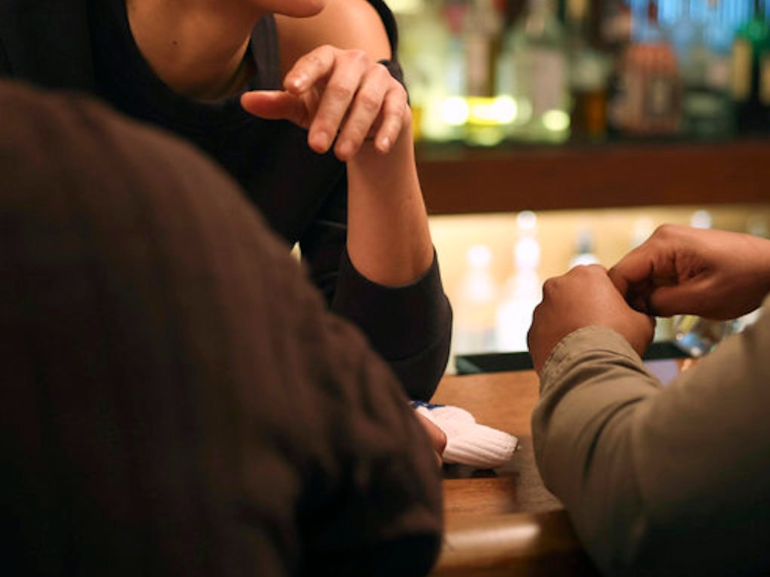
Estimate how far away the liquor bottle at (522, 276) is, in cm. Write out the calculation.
Opposite edges: (534, 213), (506, 351)
Actual span ≈ 28.6 cm
Apparent span = √((534 - 506)² + (351 - 213)²) = 141 px
Focal length ≈ 1380 px
Distance from the camera = focal length × actual span / apparent span = 1380 × 28.6 / 141 = 279.9 cm
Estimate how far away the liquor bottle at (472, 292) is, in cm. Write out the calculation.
Opposite edges: (474, 244), (476, 352)
Actual span ≈ 21.8 cm
Apparent span = √((476 - 474)² + (352 - 244)²) = 108 px
Distance from the camera = focal length × actual span / apparent span = 1380 × 21.8 / 108 = 278.6 cm
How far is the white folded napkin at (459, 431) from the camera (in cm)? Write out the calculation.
Opposite edges: (413, 403), (512, 458)
Actual span ≈ 9.2 cm
Apparent span = √((512 - 413)² + (458 - 403)²) = 113 px
Distance from the camera = focal length × actual span / apparent span = 1380 × 9.2 / 113 = 112.4 cm
